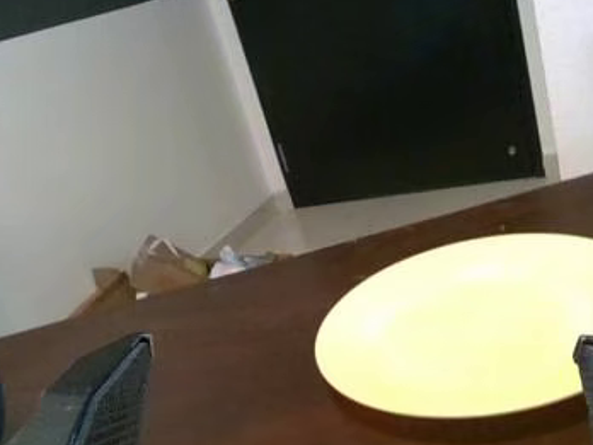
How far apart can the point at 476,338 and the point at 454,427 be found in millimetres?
81

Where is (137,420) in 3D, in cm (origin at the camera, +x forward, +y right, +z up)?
(9.8, -2.3, -2.9)

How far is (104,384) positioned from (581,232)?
452 mm

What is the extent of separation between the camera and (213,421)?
1.305 ft

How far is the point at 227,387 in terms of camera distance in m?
0.430

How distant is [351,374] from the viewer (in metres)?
0.379

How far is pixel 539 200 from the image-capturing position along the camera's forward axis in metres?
0.557

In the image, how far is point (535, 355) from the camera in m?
0.354

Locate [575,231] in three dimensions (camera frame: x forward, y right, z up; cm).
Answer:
(48.6, 19.8, -0.6)

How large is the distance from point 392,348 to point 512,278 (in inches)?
3.89

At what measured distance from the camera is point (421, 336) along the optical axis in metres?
0.404

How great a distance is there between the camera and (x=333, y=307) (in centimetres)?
49.4

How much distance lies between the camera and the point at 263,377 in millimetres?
426

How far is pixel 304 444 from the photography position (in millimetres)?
347

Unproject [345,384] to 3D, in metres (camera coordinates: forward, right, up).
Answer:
(0.372, 0.027, -0.089)

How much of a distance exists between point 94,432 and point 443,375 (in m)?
0.303
